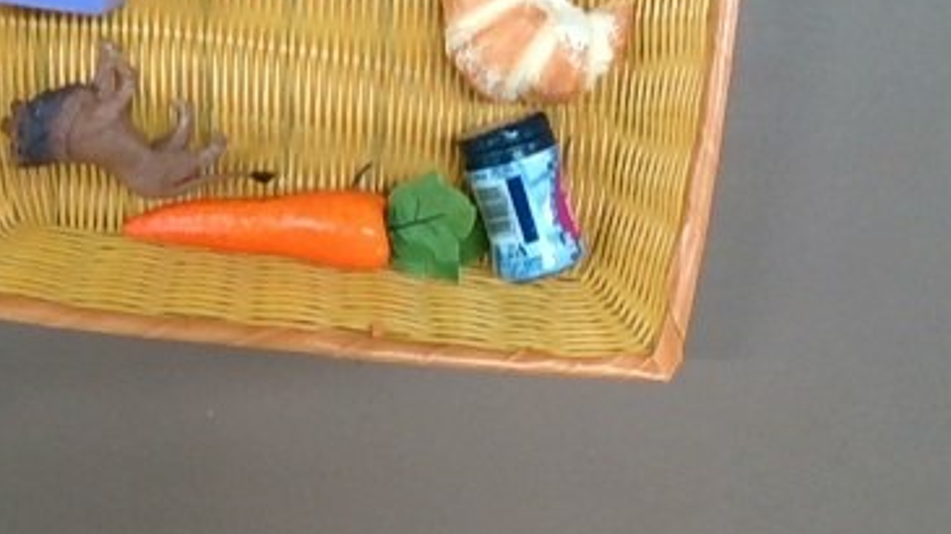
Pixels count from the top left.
For the carrot to come early in a sideways sweep across the picture, which side should the sweep start on, right or left?
Left.
If the image were cropped to keep only x < width / 2, would the carrot be cut out?
No.
